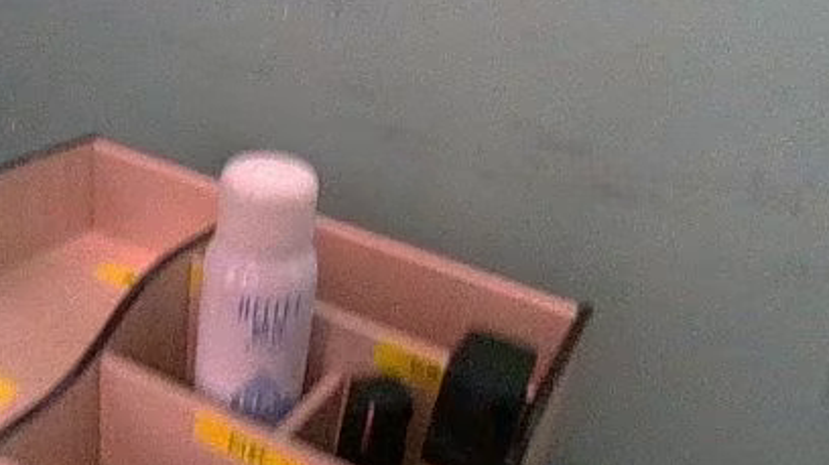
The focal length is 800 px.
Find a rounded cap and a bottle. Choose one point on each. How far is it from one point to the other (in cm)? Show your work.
Rounded cap: at (265, 187), depth ≈ 27.6 cm
Bottle: at (261, 262), depth ≈ 28.4 cm
Gap in the image plane ≈ 2.6 cm
Depth gap = 28.4 − 27.6 = 0.8 cm
Distance = √(gap in the image plane² + depth gap²) = √(2.6² + 0.8²) = 2.7 cm
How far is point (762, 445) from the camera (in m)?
0.379
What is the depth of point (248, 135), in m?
0.487
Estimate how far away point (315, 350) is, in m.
0.340
